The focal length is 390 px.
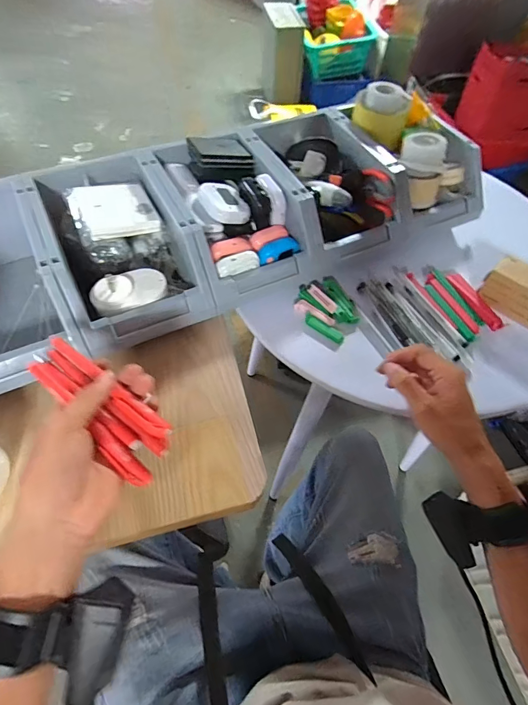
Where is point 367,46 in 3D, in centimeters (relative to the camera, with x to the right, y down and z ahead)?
(53.1, -156.2, 200.0)

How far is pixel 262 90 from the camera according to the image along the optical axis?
2.15 metres

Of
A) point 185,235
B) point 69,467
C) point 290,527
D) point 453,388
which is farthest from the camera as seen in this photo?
point 290,527

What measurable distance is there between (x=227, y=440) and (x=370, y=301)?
28.3 cm

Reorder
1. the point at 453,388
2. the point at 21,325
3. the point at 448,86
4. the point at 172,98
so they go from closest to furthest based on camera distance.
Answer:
the point at 453,388 → the point at 21,325 → the point at 448,86 → the point at 172,98

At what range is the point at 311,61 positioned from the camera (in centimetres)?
201.6

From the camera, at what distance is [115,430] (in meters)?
0.32

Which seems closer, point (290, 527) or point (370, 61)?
point (290, 527)

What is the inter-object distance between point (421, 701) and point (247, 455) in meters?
0.29

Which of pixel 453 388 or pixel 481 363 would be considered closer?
pixel 453 388

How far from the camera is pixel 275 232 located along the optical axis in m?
0.54

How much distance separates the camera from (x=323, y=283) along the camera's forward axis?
1.900 ft

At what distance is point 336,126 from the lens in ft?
2.03

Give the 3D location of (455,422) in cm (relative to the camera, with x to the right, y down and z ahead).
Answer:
(18.6, 6.8, 38.0)

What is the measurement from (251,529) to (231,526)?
0.180 ft

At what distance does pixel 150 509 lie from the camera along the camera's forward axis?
15.54 inches

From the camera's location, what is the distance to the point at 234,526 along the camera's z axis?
1.06 m

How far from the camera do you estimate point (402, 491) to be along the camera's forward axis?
3.803 feet

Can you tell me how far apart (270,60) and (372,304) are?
2072 mm

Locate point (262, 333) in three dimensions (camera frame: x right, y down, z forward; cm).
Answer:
(-0.2, -2.6, 53.2)

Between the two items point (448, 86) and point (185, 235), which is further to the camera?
point (448, 86)

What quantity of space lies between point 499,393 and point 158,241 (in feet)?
1.61

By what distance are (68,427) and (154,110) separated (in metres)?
2.35
